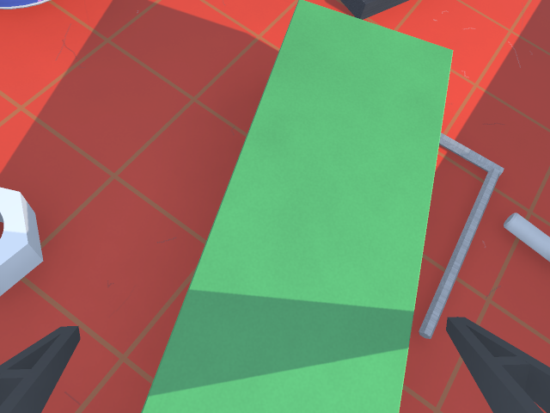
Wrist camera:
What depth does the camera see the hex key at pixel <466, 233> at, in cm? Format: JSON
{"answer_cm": 18.9}
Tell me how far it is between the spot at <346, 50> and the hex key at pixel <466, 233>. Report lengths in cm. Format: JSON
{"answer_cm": 8.5}
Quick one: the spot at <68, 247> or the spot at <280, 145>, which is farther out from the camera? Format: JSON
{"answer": "spot at <68, 247>"}
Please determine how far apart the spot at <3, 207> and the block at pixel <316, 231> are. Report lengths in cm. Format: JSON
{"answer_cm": 10.0}
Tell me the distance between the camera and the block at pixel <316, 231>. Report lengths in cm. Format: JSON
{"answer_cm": 13.4}
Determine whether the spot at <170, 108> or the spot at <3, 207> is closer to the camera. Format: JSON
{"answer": "spot at <3, 207>"}
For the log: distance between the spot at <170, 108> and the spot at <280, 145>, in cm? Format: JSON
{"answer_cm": 7.3}
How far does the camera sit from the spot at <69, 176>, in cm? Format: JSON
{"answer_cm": 17.8}
